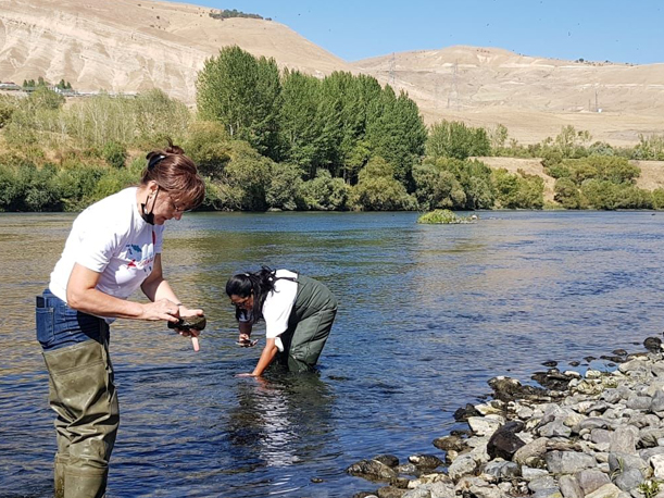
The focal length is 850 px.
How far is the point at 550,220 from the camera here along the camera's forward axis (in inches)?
2734

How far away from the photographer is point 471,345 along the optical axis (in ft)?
48.6

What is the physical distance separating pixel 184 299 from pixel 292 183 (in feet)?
196

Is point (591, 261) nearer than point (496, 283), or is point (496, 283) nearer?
point (496, 283)

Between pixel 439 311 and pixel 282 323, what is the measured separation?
8750 millimetres

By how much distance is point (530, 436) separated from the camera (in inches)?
338

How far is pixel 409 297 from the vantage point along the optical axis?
817 inches

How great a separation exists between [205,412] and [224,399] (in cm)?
62

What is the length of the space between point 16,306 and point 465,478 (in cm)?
1322

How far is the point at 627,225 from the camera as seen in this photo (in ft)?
199

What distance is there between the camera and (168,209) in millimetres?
5572

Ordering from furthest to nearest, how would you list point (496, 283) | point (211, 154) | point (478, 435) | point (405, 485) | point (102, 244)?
point (211, 154) > point (496, 283) > point (478, 435) > point (405, 485) > point (102, 244)

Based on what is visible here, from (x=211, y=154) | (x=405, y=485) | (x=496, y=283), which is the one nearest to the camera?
(x=405, y=485)

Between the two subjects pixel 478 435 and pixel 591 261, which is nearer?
pixel 478 435

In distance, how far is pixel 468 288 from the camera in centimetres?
2280

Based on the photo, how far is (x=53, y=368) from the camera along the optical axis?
19.0ft

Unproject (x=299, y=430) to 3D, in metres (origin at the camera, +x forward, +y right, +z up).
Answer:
(9.36, -0.36, -2.00)

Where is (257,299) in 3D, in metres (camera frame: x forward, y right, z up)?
(10.24, -0.91, -0.61)

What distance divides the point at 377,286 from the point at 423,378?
10519mm

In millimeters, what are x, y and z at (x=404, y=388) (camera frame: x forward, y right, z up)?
(11506, 987, -1896)

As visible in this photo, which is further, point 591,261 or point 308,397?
point 591,261

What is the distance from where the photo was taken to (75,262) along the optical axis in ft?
18.0

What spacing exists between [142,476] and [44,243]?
2898 centimetres
